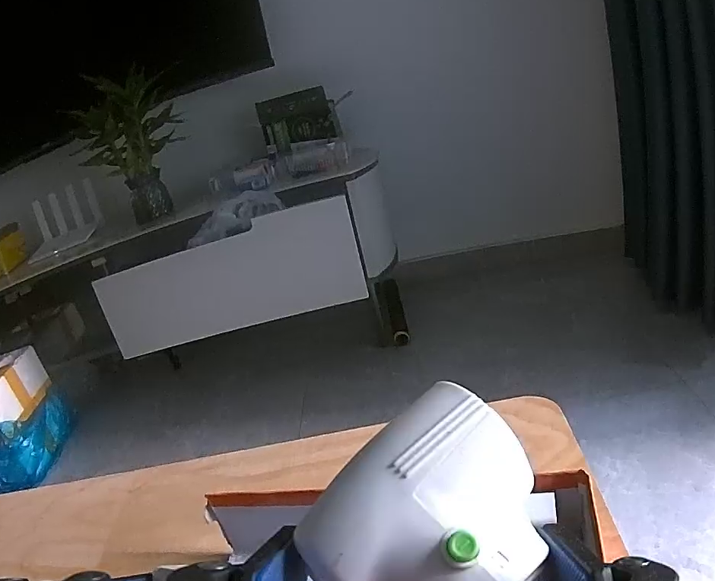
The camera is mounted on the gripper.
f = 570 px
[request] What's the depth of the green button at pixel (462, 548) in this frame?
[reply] About 3.6in.
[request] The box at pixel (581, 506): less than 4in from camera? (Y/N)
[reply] N
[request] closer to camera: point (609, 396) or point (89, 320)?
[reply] point (609, 396)
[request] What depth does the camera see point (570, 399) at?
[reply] The depth is 37.6in.
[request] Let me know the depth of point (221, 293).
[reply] Roughly 45.9in.
